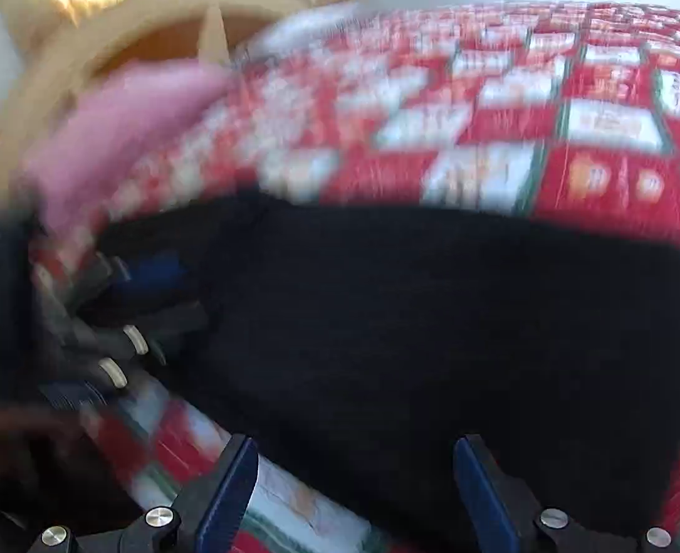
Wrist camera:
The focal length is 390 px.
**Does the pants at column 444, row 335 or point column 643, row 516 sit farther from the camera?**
the pants at column 444, row 335

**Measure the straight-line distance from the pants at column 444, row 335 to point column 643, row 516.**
approx. 101 mm

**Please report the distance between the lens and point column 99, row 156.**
approx. 675 mm

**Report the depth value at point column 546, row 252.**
approx. 153 mm

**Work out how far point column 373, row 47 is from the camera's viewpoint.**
approx. 724 mm

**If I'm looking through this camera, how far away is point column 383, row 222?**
approx. 208 mm

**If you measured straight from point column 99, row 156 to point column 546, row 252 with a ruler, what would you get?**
approx. 833 mm

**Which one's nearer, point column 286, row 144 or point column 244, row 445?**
point column 244, row 445

